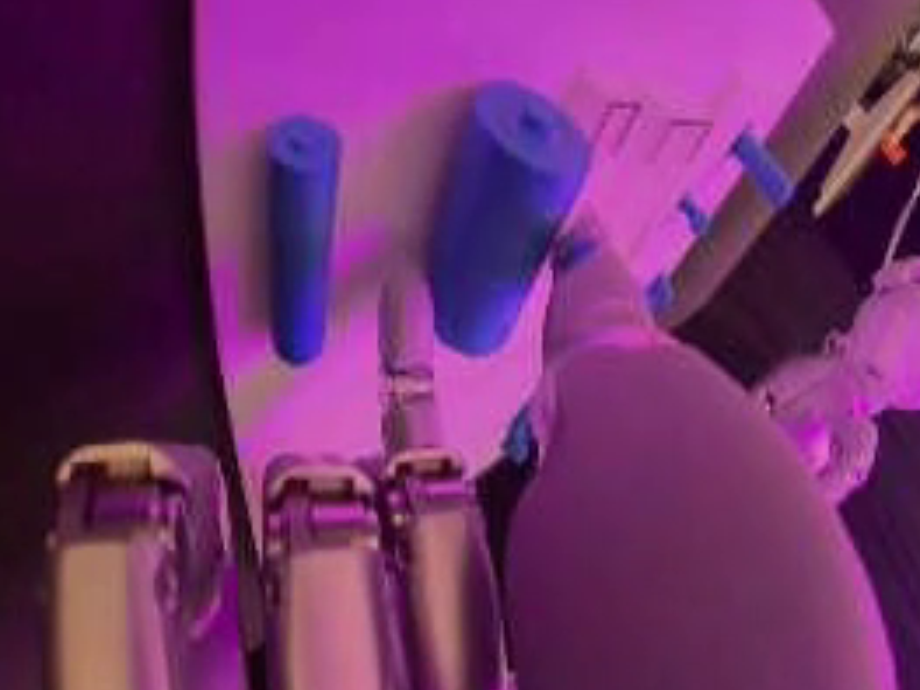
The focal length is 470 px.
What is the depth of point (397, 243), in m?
0.13
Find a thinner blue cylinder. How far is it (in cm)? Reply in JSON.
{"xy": [306, 232], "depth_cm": 8.4}
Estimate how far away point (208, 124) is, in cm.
7.0
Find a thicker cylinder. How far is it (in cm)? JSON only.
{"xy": [501, 208], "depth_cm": 11.1}
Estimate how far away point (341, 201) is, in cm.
10.7
